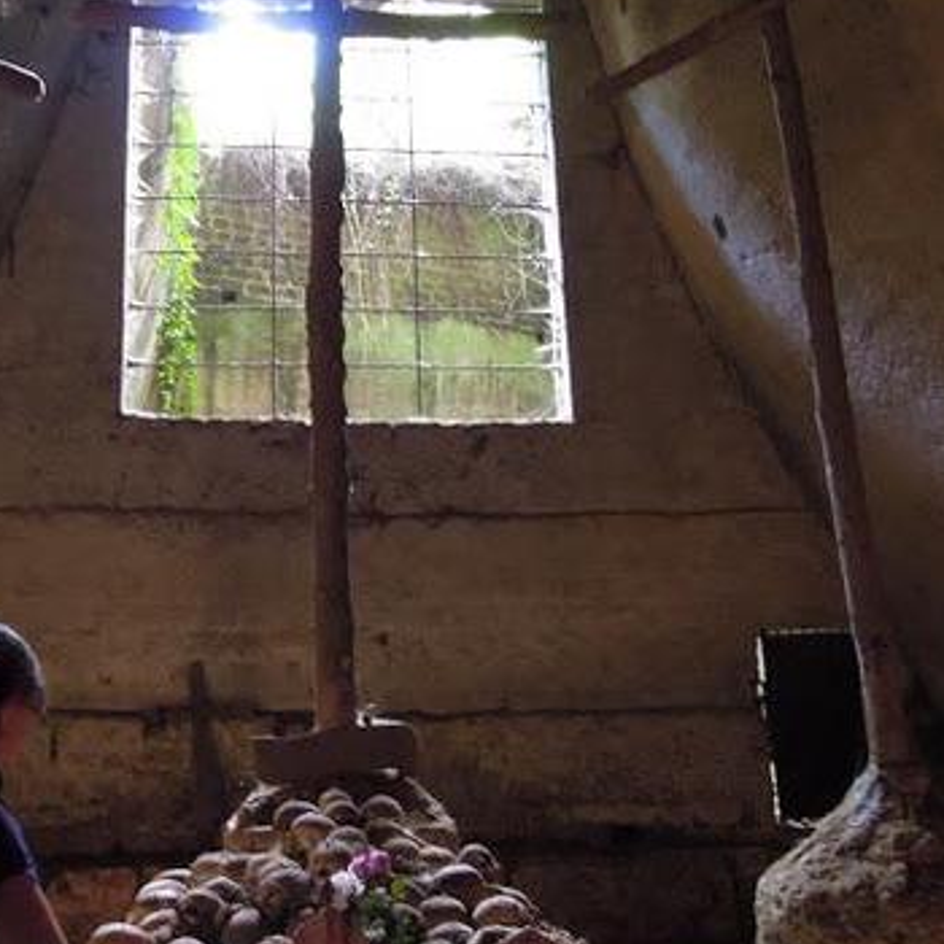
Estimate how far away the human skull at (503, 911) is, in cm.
381.6
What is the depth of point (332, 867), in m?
4.004
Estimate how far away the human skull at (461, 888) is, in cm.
403.1
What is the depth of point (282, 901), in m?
3.912
